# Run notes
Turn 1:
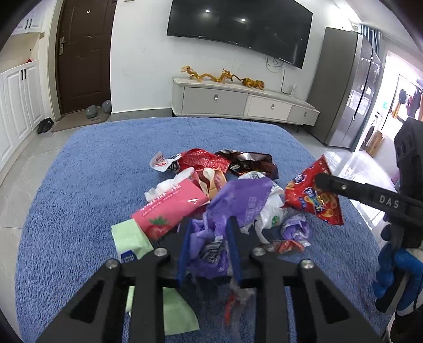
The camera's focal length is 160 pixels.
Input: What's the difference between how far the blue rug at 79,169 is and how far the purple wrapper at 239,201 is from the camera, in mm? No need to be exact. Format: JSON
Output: {"estimate_mm": 87}
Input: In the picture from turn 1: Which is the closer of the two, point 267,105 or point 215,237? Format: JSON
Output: {"estimate": "point 215,237"}
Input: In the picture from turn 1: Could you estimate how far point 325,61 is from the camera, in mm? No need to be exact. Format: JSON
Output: {"estimate_mm": 1428}
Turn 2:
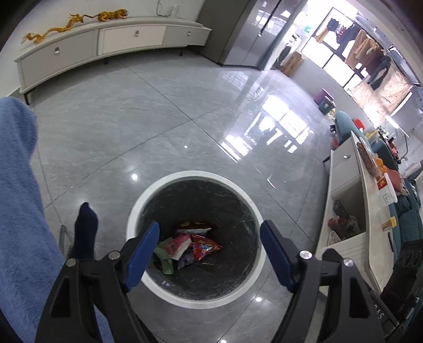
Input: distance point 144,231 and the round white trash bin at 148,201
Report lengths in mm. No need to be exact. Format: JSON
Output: {"estimate_mm": 178}
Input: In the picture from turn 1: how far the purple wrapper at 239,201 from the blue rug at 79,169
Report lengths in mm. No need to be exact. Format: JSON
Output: {"estimate_mm": 260}
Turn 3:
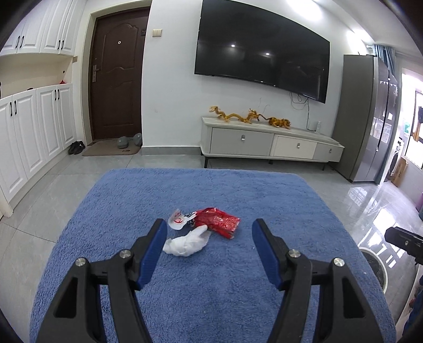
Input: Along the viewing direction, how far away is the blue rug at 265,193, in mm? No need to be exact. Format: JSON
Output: {"estimate_mm": 367}
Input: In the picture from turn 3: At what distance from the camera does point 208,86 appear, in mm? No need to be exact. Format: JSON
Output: {"estimate_mm": 1386}
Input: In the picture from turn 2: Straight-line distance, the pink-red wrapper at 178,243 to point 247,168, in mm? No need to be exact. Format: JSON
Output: {"estimate_mm": 572}
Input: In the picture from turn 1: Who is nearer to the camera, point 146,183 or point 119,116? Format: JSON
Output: {"estimate": "point 146,183"}
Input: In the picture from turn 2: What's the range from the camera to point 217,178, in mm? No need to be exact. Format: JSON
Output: {"estimate_mm": 326}
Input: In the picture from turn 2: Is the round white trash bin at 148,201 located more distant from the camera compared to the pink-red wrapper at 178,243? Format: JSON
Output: {"estimate": false}
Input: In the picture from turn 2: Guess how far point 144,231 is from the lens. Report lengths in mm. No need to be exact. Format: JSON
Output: {"estimate_mm": 96}
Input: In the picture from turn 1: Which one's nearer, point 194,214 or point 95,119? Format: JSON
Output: {"estimate": "point 194,214"}
